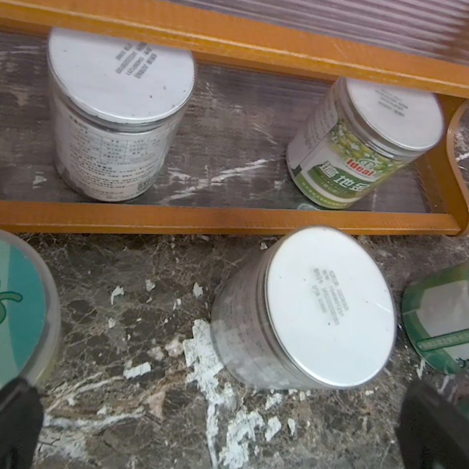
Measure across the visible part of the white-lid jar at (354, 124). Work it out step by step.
True size: about 7.8 cm
Endpoints: (329, 89), (390, 175)
Size in the image = sqrt((390 - 329)^2 + (175 - 89)^2) = 105 px
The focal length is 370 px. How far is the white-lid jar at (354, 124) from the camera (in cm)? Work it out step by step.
Depth = focal length * true size / size in the image = 370 * 7.8 / 105 = 27.5 cm
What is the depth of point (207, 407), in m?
0.260
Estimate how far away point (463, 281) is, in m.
0.295
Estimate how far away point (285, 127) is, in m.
0.386
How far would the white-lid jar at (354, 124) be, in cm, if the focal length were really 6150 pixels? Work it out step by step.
Depth = focal length * true size / size in the image = 6150 * 7.8 / 105 = 456.9 cm
